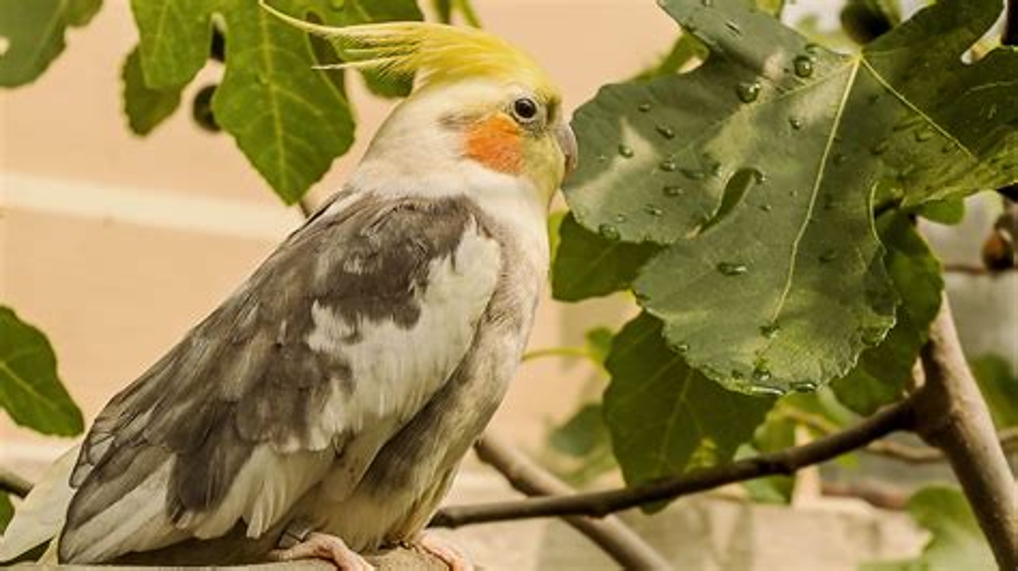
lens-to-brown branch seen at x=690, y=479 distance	708 mm
